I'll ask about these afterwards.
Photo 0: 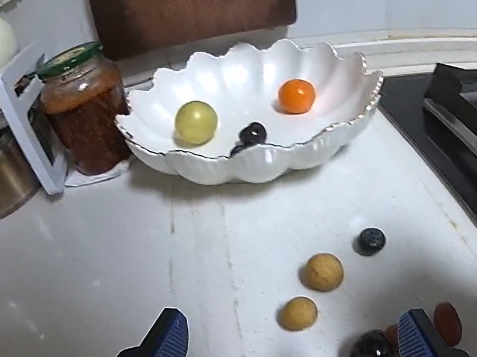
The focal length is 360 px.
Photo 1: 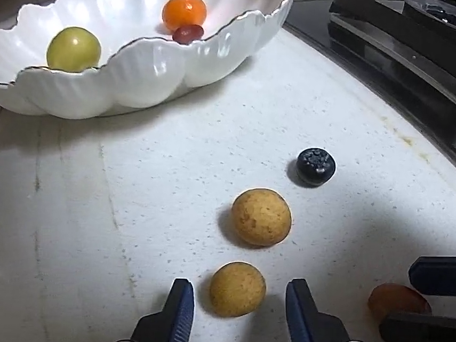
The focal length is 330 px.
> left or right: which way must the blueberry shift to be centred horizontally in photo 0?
Left
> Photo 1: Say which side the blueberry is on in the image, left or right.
Right
